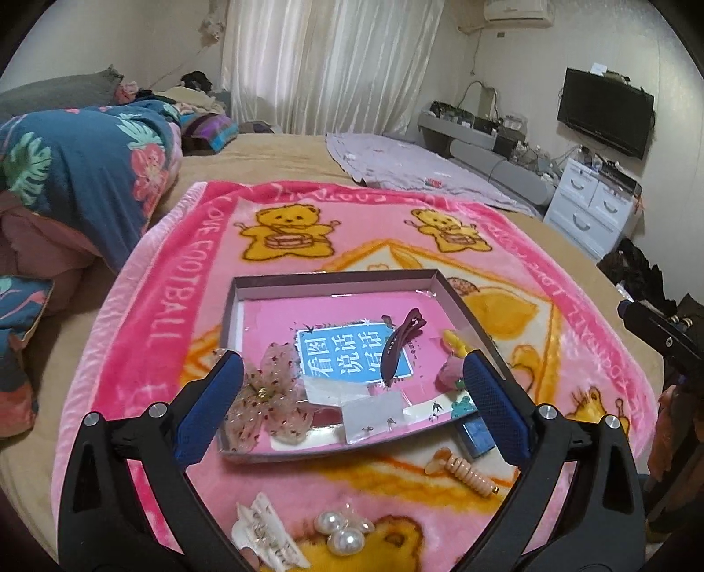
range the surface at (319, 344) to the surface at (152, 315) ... 23.6 centimeters
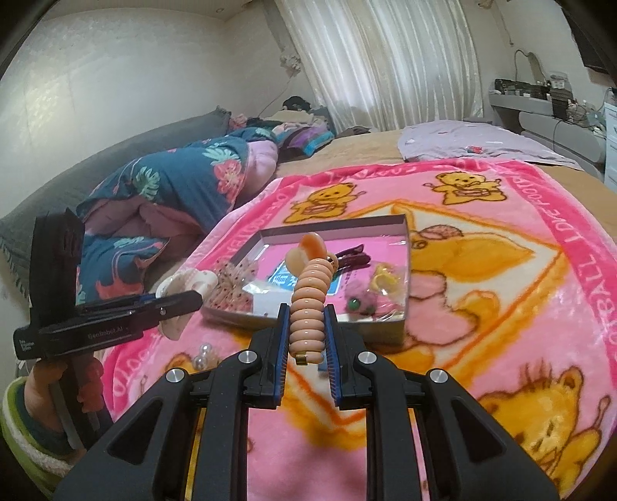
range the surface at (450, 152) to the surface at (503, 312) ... 69.2 centimeters
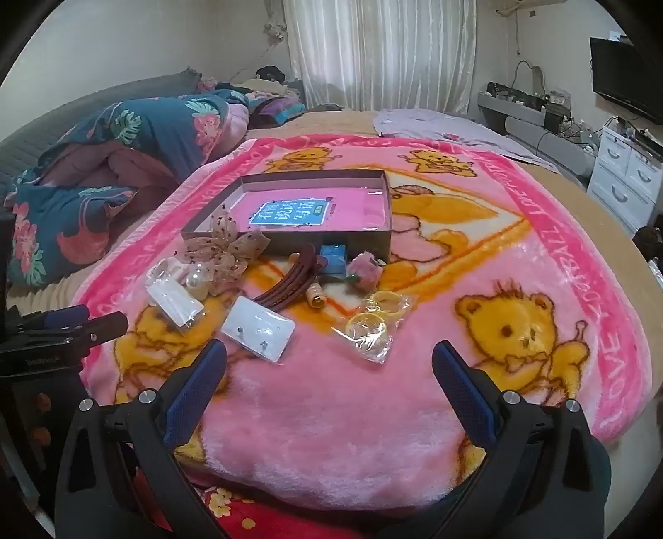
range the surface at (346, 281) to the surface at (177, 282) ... 20.4 centimeters
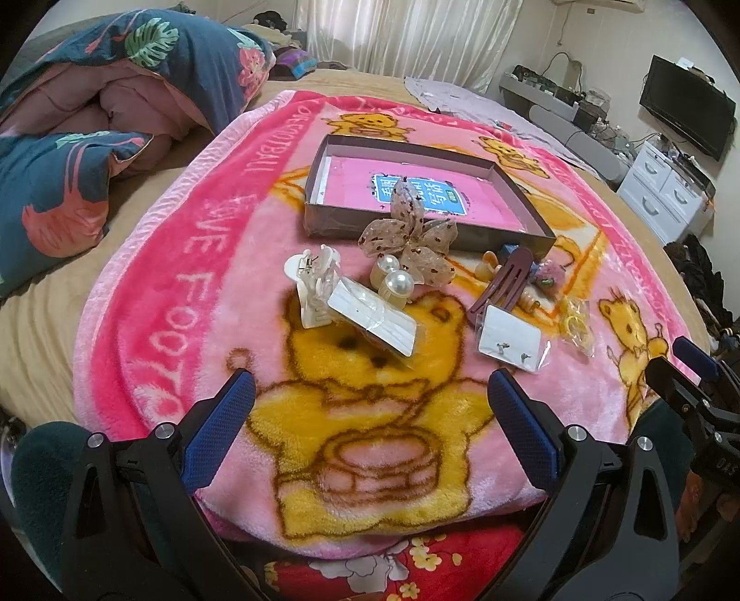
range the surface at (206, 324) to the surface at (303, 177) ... 25.5 centimeters
